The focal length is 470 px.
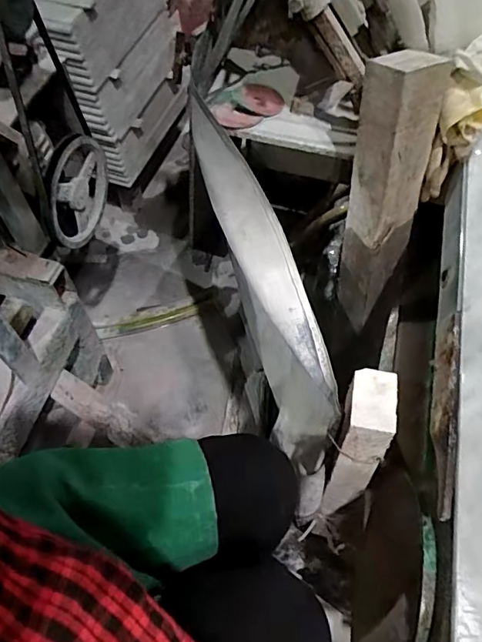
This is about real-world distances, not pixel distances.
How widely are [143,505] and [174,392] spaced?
2.755 feet

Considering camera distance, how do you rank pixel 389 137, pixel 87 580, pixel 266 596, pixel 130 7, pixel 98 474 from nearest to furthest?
1. pixel 87 580
2. pixel 266 596
3. pixel 98 474
4. pixel 389 137
5. pixel 130 7

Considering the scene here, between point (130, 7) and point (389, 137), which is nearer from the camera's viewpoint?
point (389, 137)

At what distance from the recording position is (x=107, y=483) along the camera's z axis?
452mm

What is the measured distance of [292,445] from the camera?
0.746 meters

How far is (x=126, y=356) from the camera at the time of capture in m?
1.291

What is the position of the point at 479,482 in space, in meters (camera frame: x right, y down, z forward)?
(0.228, 0.154, 0.453)

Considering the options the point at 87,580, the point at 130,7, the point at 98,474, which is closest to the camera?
the point at 87,580

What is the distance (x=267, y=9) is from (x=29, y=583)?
2.977ft

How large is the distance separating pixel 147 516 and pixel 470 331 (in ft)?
1.326

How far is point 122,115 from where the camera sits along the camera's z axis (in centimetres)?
117.7

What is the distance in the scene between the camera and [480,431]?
1.580 feet

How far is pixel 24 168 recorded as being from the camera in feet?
2.498

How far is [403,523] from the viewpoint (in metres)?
0.646

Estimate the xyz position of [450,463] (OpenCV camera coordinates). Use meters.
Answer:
(0.208, 0.141, 0.470)

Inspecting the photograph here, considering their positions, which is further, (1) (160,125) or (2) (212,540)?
(1) (160,125)

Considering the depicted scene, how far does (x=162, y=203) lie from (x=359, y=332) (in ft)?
2.696

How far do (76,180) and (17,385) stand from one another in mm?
373

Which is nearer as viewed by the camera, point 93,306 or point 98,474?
point 98,474

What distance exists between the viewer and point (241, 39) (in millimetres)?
885

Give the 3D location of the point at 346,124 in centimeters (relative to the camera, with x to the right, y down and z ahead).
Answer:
(18.1, -33.8, 81.3)

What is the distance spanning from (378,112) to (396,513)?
0.554 m

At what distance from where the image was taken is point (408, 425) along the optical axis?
758 mm
